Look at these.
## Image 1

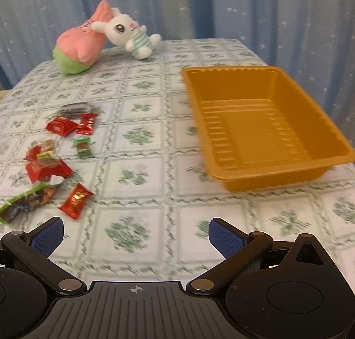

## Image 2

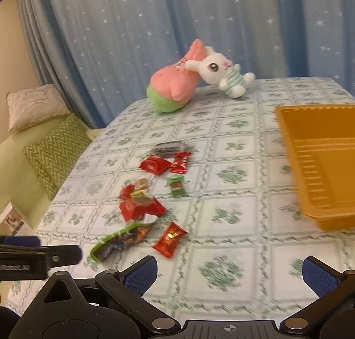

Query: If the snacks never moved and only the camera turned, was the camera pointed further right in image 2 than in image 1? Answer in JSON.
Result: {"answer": "no"}
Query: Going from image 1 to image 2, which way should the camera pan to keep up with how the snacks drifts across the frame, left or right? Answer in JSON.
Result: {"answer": "right"}
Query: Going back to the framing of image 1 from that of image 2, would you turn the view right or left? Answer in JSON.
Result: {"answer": "right"}
